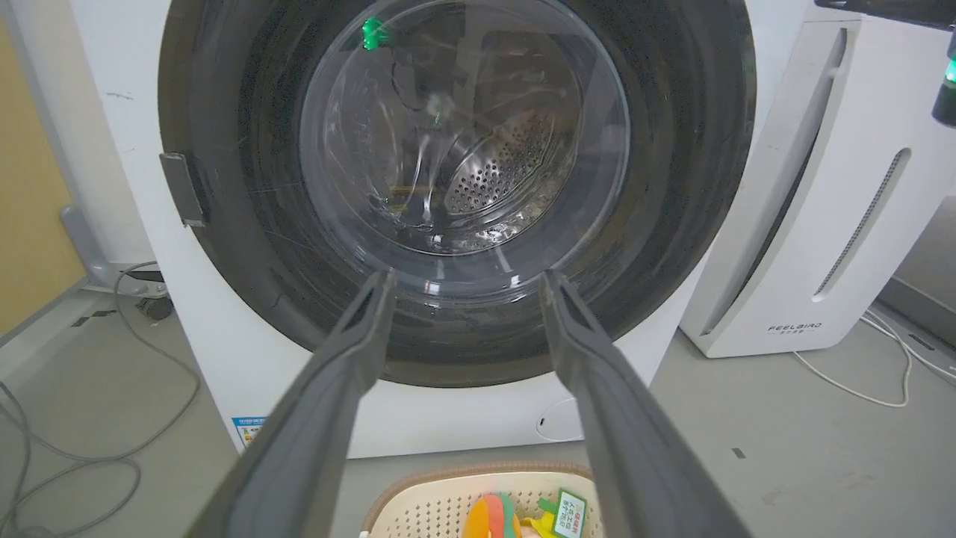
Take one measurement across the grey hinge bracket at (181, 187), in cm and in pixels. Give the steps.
Actual size ~ 6.1 cm
Opposite edges: (170, 152), (194, 227)
Apparent size = sqrt((194 - 170)**2 + (227 - 152)**2) = 79 px
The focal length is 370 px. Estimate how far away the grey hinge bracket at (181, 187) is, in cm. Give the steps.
Depth = focal length * actual size / apparent size = 370 * 6.1 / 79 = 28.6 cm
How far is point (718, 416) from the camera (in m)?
0.699
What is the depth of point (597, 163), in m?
0.381
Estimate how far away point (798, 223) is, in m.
0.622
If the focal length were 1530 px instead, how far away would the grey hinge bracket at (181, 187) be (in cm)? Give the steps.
Depth = focal length * actual size / apparent size = 1530 * 6.1 / 79 = 118.1 cm
